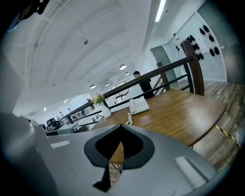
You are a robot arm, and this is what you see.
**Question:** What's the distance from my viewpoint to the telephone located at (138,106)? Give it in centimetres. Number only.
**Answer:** 59.6

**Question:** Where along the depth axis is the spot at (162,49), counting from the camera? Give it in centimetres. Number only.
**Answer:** 269.3

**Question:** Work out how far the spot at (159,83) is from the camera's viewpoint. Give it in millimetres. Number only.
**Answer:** 2202

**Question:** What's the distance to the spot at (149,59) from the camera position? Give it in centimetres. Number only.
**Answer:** 303.1

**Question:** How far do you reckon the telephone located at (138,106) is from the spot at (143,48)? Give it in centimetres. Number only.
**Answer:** 310.4

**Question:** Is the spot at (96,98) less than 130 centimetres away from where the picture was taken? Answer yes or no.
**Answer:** yes

